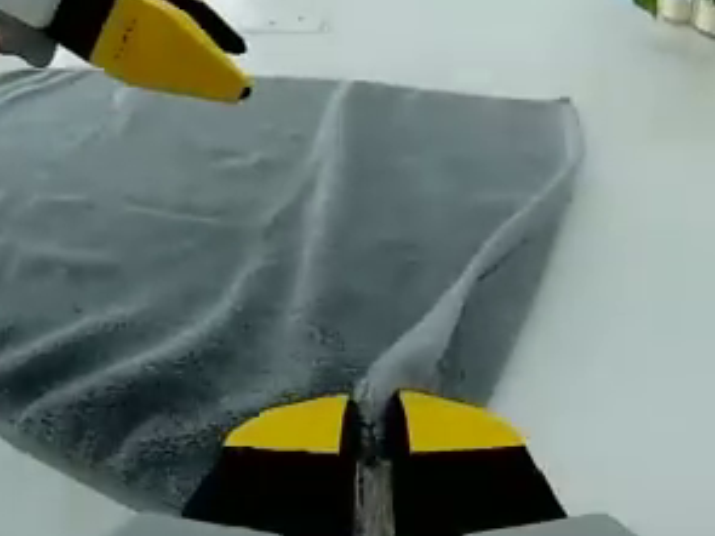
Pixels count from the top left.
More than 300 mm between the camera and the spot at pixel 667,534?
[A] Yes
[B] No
[B]
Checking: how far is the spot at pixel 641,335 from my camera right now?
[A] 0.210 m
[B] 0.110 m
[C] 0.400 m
[A]
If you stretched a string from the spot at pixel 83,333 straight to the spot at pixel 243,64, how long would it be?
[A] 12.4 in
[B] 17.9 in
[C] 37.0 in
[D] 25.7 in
[A]
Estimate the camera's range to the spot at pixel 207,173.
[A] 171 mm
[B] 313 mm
[B]
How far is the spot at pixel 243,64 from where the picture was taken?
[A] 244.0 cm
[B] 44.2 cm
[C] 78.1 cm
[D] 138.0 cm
[B]
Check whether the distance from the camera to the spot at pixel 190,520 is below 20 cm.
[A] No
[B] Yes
[B]
